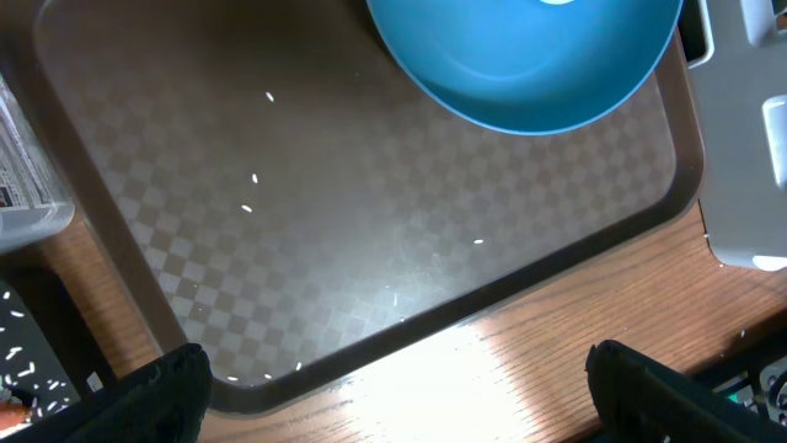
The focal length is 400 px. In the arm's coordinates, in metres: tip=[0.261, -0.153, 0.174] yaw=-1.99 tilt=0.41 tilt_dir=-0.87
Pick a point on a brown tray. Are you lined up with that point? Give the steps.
Brown tray: pixel (321, 219)
Spot straight below the gripper: (345, 247)
Gap right in the picture ≈ -0.016 m
Gap up in the picture ≈ 0.019 m
Picture right, in the arm's axes = (cos(yaw), sin(yaw)) = (cos(-1.99), sin(-1.99)) = (-0.407, -0.913)
Picture up, in the arm's axes = (-sin(yaw), cos(yaw)) = (0.913, -0.407)
Move = gap right × picture right + gap up × picture up = -0.016 × (-0.407, -0.913) + 0.019 × (0.913, -0.407) = (0.024, 0.007) m
New position = tip + move = (0.261, -0.153) + (0.024, 0.007) = (0.285, -0.146) m
Length of the move = √(0.024² + 0.007²) = 0.025 m
Lined up (within 0.02 m)? 0.025 ≥ 0.02, so no
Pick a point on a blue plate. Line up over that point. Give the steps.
Blue plate: pixel (531, 65)
Spot straight below the gripper: (345, 247)
Gap right in the picture ≈ 0.131 m
Gap up in the picture ≈ 0.127 m
Picture right, in the arm's axes = (cos(yaw), sin(yaw)) = (cos(-1.99), sin(-1.99)) = (-0.407, -0.913)
Picture up, in the arm's axes = (-sin(yaw), cos(yaw)) = (0.913, -0.407)
Move = gap right × picture right + gap up × picture up = 0.131 × (-0.407, -0.913) + 0.127 × (0.913, -0.407) = (0.063, -0.171) m
New position = tip + move = (0.261, -0.153) + (0.063, -0.171) = (0.324, -0.324) m
Length of the move = √(0.063² + (-0.171)²) = 0.182 m
Already lined up (within 0.02 m)? 0.182 ≥ 0.02, so no
